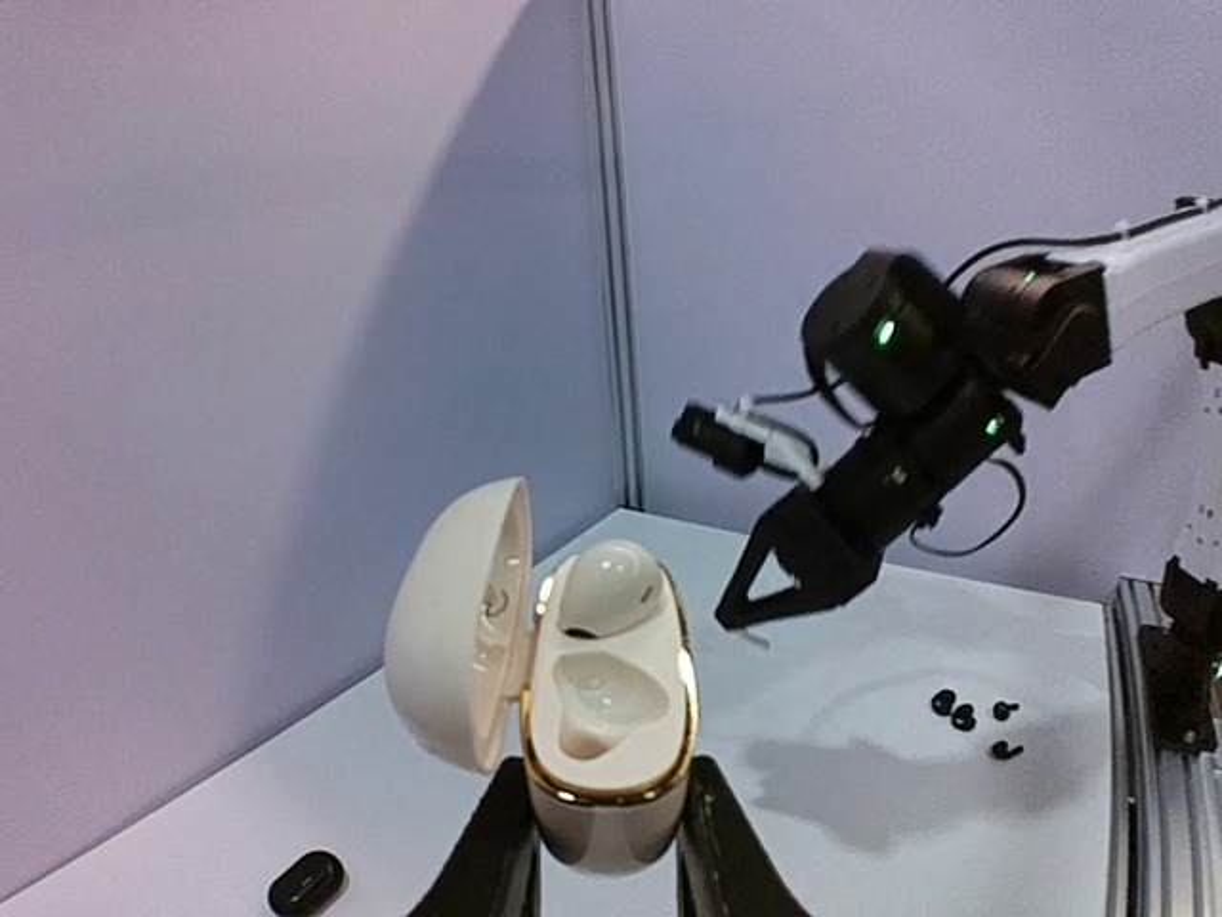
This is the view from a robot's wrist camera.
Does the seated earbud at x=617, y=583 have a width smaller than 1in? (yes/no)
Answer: Yes
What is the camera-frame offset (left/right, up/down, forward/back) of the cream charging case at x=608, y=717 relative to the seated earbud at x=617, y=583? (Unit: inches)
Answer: Left 0.1in, then down 0.6in, then back 0.6in
